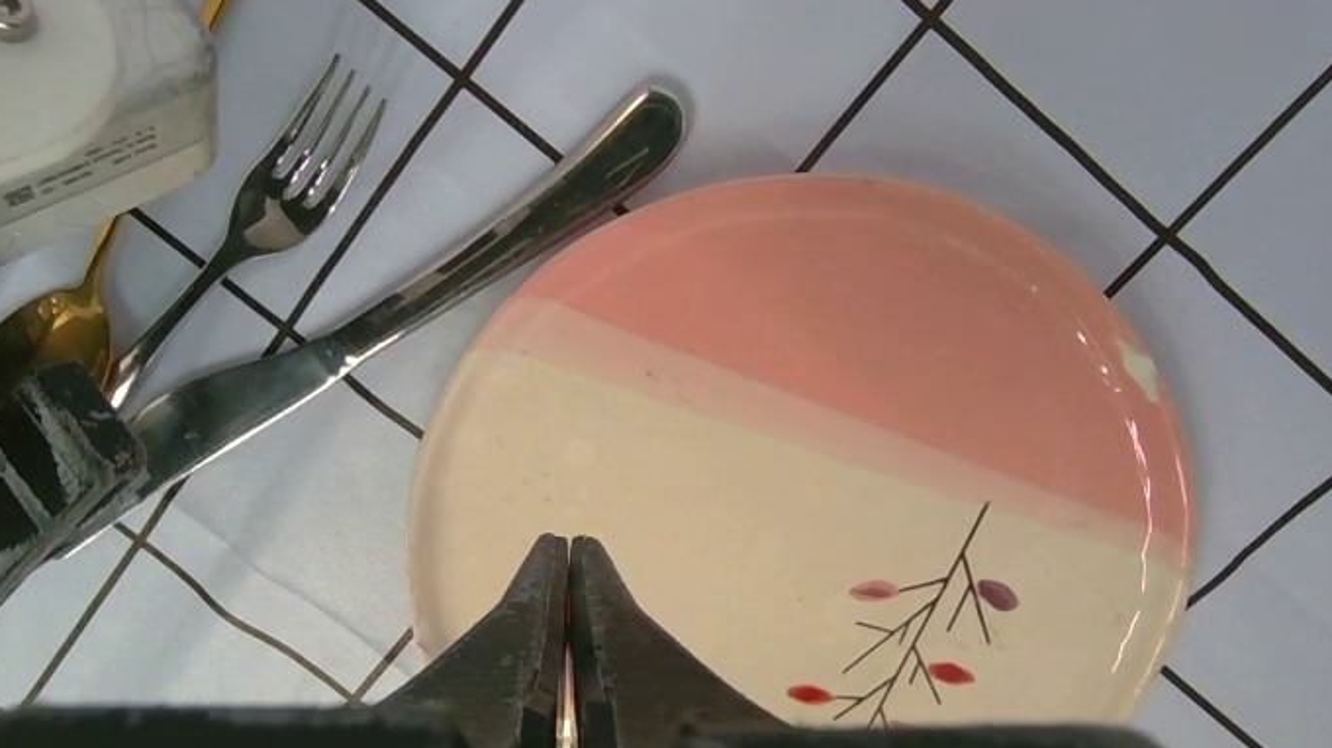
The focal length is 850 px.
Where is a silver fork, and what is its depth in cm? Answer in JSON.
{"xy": [298, 171], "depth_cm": 22.4}
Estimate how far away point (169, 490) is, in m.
0.250
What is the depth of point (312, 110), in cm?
22.0
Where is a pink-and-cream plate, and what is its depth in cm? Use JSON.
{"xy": [837, 435], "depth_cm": 22.5}
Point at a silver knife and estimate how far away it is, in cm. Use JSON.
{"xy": [426, 298], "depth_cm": 22.9}
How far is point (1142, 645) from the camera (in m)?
0.232
